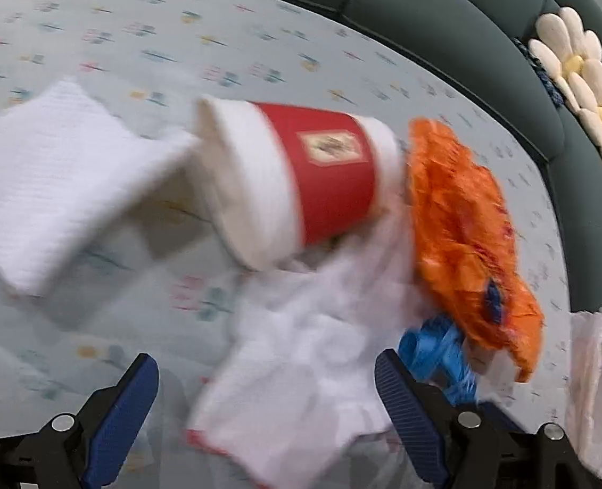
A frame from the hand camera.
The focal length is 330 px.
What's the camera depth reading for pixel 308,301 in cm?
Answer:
14.2 cm.
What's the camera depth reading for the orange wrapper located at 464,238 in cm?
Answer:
14.1 cm.
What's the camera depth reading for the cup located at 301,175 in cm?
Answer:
12.1 cm.
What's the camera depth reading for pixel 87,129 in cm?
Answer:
12.8 cm.
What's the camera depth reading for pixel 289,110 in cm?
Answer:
12.9 cm.
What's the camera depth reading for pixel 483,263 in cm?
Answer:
13.5 cm.
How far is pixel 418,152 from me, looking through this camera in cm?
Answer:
16.0 cm.
